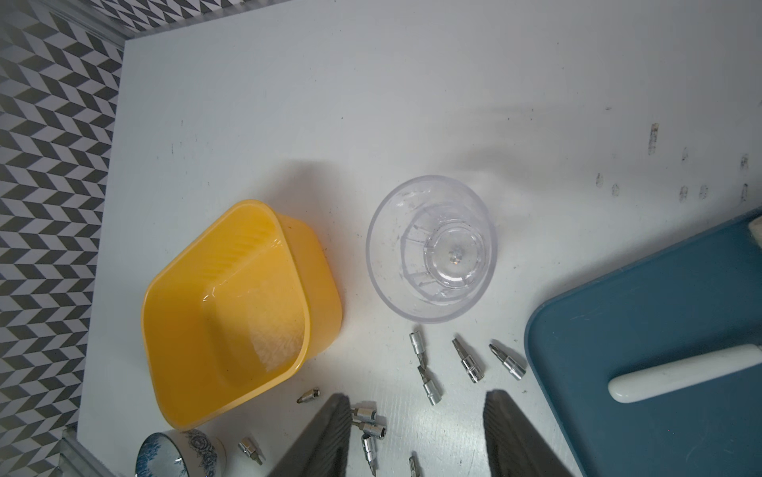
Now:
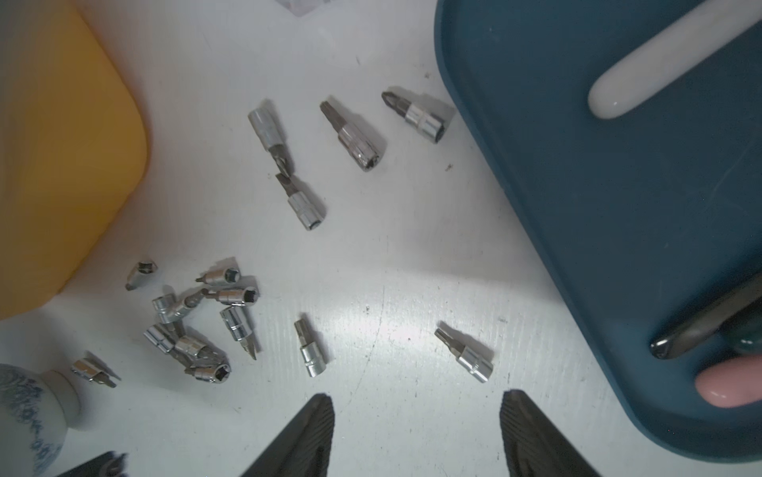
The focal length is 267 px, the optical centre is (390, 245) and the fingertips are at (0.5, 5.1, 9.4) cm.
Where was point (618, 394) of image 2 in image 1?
out of view
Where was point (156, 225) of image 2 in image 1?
[329, 368]
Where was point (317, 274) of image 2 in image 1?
[430, 430]
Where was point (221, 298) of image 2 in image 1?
[364, 429]
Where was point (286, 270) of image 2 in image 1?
[409, 421]
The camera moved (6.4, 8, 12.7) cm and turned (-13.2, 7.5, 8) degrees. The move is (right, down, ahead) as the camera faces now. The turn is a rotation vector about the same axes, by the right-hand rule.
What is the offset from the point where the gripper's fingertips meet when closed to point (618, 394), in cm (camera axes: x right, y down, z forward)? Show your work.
Same point in image 1: out of view, so can't triangulate
Depth ≈ 11.8 cm
Right of the camera ≈ 10.1 cm
Down from the camera ≈ 6.1 cm
From the fingertips = (right, down, depth) − fingertips = (10.1, 6.1, 11.8) − (0.5, 5.1, 9.4) = (9.6, 1.0, 2.4) cm
Would the fingertips close on that exact spot? no
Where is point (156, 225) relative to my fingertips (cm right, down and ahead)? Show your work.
Same point in image 1: (329, 368)
Lens distortion: small
With the camera's turn undone = (329, 368) rotated by (13.2, -7.5, -8) degrees = (310, 312)
Shift in x = 310 − 156 = 154 px
Pixels from centre = 310 − 390 = -80 px
Depth = (focal length × move right − pixels from centre × move ahead) / shift = (267 × 6.4 − (-80) × 12.7) / 154 = (1708.8 − (-1016)) / 154 = 2724.8 / 154 = 17.7 cm
Right of the camera ≈ -15.6 cm
Down from the camera ≈ -1.2 cm
From the fingertips = (right, down, depth) − fingertips = (-15.6, -1.2, 17.7) − (0.5, 5.1, 9.4) = (-16.1, -6.3, 8.3) cm
Would the fingertips close on that exact spot? no
